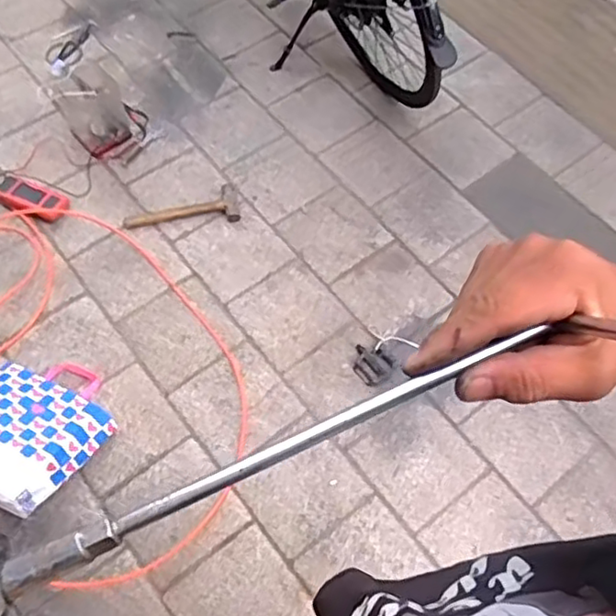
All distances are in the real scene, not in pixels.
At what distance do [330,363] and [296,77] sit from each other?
96.8cm

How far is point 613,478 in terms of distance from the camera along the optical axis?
1.448 metres

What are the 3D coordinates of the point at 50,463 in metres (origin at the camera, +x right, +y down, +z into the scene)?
(-0.547, 0.332, 1.405)

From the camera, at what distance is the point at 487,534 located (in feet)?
4.553

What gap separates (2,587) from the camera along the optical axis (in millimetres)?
300

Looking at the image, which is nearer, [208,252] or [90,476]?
[90,476]

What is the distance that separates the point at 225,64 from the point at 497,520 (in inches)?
60.82

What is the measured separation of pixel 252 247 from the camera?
1764 mm

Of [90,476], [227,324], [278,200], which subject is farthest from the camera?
[278,200]

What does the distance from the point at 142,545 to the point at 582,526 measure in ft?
3.167

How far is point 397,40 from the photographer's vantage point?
1745 millimetres

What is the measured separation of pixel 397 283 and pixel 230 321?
1.454ft

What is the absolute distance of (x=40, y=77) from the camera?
2040 millimetres

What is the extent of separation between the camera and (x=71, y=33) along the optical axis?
2.092 meters

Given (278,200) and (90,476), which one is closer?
(90,476)

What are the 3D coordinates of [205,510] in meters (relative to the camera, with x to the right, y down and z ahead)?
(-0.222, 0.443, 1.415)

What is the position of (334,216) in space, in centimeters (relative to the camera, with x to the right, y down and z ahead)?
(7.6, -25.2, 180.4)

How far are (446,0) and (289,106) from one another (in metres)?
0.682

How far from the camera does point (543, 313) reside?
31.6cm

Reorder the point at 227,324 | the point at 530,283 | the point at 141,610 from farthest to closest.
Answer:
1. the point at 227,324
2. the point at 141,610
3. the point at 530,283

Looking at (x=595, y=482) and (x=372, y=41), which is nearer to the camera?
(x=595, y=482)

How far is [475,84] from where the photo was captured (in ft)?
6.467

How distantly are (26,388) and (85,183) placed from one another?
62.2 centimetres
